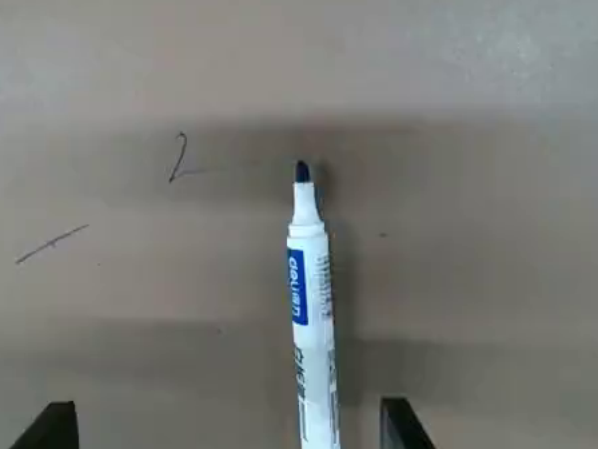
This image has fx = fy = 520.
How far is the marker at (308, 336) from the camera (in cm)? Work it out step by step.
Real size ~ 1.4 cm
Edge pixels: (293, 337), (334, 335)
Apparent size = sqrt((334 - 293)**2 + (337 - 335)**2) = 41 px
Depth = focal length * real size / apparent size = 520 * 1.4 / 41 = 17.8 cm
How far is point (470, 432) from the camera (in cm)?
19.1
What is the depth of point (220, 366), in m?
0.216
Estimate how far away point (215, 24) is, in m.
0.187
